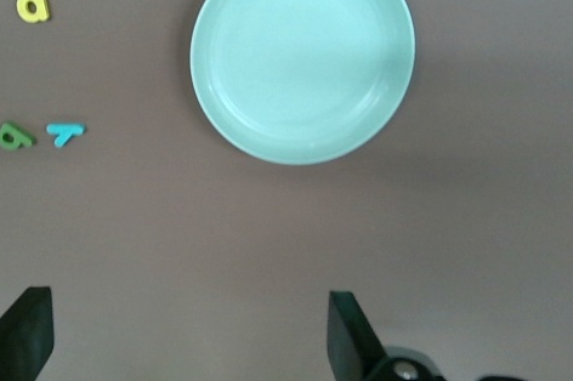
Depth aside, aligning with the blue plate @ 301,51 needs a move of 8 centimeters to the right and 10 centimeters up.
The approach-axis offset between the TCP and the blue plate @ 301,51 is 28 centimeters.
